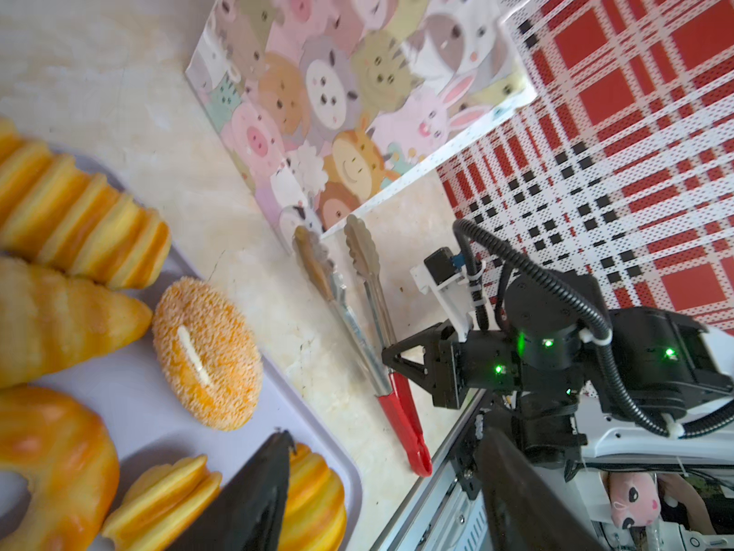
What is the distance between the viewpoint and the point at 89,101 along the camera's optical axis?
10.56 inches

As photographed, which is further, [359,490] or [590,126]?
[590,126]

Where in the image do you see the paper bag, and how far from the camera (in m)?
(335,95), 0.262 m

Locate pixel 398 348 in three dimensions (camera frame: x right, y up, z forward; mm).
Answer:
(37, -76, 347)

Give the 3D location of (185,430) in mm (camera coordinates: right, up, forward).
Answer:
(-134, -108, 241)

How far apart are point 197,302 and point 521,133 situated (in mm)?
683

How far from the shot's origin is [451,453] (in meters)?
0.432

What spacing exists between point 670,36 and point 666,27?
1.5 cm

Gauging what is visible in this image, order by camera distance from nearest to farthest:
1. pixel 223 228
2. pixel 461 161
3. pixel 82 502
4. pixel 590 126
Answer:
pixel 82 502 → pixel 223 228 → pixel 590 126 → pixel 461 161

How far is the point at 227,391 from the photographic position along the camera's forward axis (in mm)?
226

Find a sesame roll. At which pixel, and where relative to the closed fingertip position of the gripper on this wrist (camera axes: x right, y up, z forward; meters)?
[205,352], offset (-0.116, 0.000, 0.129)

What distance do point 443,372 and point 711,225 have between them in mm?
572

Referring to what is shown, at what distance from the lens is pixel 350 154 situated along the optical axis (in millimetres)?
273

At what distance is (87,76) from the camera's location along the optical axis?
0.894 ft

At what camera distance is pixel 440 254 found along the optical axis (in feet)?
1.060

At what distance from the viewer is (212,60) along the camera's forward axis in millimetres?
319

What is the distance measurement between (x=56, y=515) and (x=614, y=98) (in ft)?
2.717

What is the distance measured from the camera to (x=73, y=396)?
0.208 meters

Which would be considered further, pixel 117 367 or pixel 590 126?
pixel 590 126
